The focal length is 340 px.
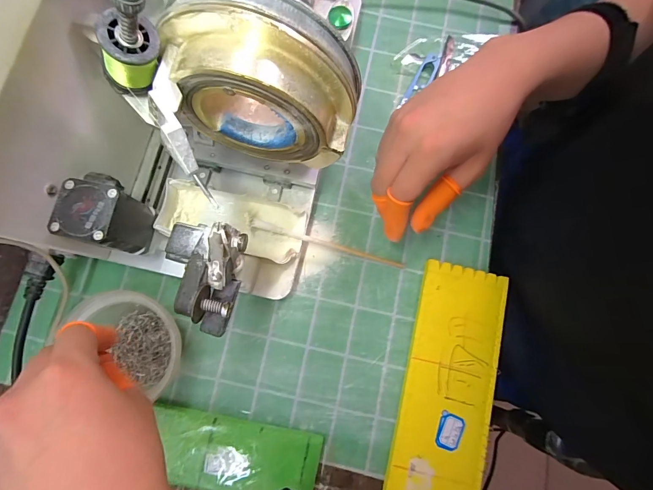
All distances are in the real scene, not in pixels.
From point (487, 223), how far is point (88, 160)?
14.64 inches

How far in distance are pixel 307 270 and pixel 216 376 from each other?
13.3cm

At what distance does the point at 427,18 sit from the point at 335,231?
0.283 m

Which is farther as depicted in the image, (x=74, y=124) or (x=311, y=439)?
(x=311, y=439)

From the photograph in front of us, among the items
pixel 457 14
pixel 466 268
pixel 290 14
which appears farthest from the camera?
pixel 457 14

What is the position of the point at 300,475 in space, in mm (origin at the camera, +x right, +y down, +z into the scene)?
(-23, 203, 295)

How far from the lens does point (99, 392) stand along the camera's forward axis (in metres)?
0.189

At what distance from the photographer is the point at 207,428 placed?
300 mm

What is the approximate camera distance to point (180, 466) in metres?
0.293

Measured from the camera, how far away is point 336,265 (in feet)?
1.120

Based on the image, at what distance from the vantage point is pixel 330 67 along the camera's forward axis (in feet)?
0.567

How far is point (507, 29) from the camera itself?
1.316 feet

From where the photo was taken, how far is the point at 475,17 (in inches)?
15.68

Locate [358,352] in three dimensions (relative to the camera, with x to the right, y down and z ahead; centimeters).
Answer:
(3.1, 10.4, 32.6)

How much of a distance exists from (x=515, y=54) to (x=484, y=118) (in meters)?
0.060

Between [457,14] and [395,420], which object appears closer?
[395,420]

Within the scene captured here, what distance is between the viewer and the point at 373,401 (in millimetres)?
318

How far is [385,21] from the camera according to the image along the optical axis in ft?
1.299

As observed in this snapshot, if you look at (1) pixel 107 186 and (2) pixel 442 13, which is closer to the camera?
(1) pixel 107 186

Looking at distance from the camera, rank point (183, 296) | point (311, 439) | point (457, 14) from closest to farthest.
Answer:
point (183, 296) → point (311, 439) → point (457, 14)

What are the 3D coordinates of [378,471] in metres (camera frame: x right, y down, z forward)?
(0.048, 0.206, 0.307)

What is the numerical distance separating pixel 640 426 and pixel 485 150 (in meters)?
0.286

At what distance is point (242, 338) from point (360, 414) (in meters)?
0.132
